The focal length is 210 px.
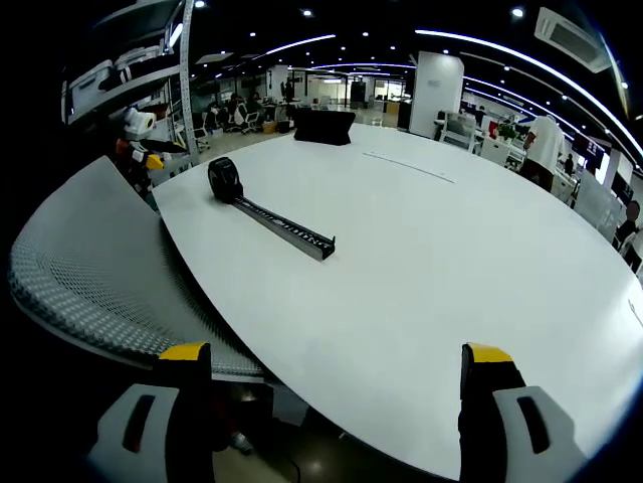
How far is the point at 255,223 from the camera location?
333mm

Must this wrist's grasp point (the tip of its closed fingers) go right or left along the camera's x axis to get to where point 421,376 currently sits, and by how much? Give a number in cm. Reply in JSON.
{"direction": "right", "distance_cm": 8.0}

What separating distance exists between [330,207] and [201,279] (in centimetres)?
24.0

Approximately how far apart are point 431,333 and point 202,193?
1.724 feet

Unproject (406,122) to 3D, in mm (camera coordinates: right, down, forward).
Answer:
(2082, -3417, 4855)

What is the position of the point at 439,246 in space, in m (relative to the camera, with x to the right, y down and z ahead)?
(0.168, -0.002, 0.298)

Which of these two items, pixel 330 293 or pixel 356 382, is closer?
pixel 356 382

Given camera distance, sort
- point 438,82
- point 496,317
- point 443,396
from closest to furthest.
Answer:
point 443,396
point 496,317
point 438,82

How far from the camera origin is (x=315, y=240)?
0.281 meters

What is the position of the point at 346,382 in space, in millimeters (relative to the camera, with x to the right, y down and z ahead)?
(14, 118, 158)

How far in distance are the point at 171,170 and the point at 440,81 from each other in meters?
5.813

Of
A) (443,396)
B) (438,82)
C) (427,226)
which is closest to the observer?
(443,396)

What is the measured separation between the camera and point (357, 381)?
15.8 centimetres

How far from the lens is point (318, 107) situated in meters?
4.856

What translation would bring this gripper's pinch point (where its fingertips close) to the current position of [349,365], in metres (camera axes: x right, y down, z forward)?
(0.013, 0.045, 0.046)

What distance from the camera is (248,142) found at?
3.638 metres

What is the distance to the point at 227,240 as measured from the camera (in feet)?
0.987

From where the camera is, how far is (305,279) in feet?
0.817

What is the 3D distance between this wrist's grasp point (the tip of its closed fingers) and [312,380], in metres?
0.067

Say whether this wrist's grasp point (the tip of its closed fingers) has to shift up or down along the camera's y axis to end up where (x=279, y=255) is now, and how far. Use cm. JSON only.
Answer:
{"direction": "up", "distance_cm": 5.1}

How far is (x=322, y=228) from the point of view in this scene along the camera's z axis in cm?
32.5

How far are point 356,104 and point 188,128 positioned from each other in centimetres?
588.3

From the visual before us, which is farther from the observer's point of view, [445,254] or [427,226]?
[427,226]

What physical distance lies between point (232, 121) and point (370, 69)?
4.350m

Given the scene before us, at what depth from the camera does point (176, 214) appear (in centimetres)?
36.7

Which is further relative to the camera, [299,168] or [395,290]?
[299,168]

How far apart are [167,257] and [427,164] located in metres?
0.731
